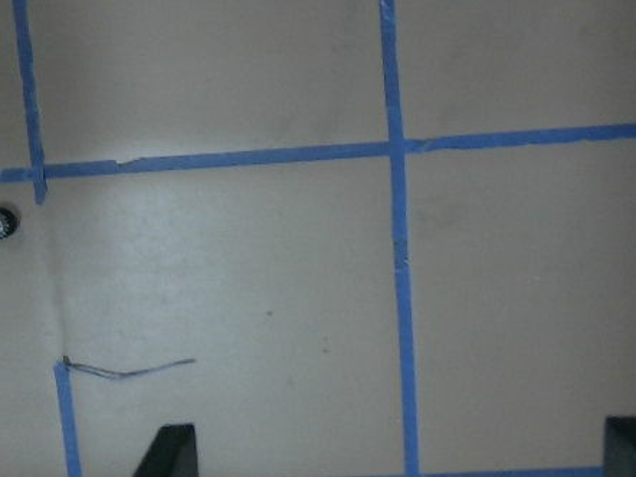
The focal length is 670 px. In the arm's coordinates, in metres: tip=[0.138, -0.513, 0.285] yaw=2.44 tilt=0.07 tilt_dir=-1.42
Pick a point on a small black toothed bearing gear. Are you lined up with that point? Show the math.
Small black toothed bearing gear: at (0, 222)
Spot straight below the gripper: (388, 250)
Gap right in the picture ≈ -0.268 m
Gap up in the picture ≈ 0.024 m
Picture right, in the arm's axes = (cos(yaw), sin(yaw)) = (cos(2.44), sin(2.44)) = (-0.764, 0.645)
Picture up, in the arm's axes = (-sin(yaw), cos(yaw)) = (-0.645, -0.764)
Move = gap right · picture right + gap up · picture up = -0.268 · (-0.764, 0.645) + 0.024 · (-0.645, -0.764) = (0.189, -0.191) m
Goal = tip + move = (0.138, -0.513) + (0.189, -0.191) = (0.327, -0.704) m
Distance to move = √(0.189² + (-0.191)²) = 0.269 m
Lined up (within 0.02 m)? 0.269 ≥ 0.02, so no
